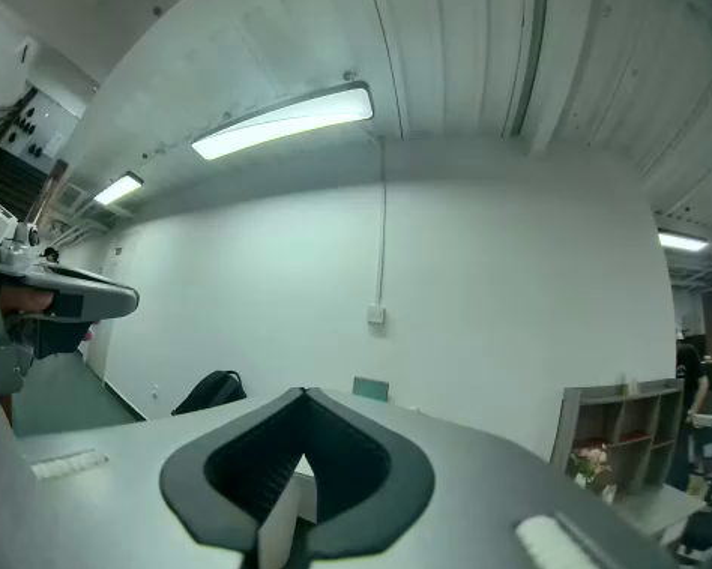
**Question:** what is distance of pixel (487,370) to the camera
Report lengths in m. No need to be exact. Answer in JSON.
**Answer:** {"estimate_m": 1.04}

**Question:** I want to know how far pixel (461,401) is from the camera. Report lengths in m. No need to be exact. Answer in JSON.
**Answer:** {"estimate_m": 1.02}

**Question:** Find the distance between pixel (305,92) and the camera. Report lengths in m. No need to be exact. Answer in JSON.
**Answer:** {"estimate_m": 1.14}

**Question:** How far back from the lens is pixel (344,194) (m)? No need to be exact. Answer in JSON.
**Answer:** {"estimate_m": 1.47}

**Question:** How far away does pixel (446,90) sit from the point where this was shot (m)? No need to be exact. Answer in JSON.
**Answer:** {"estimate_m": 1.09}

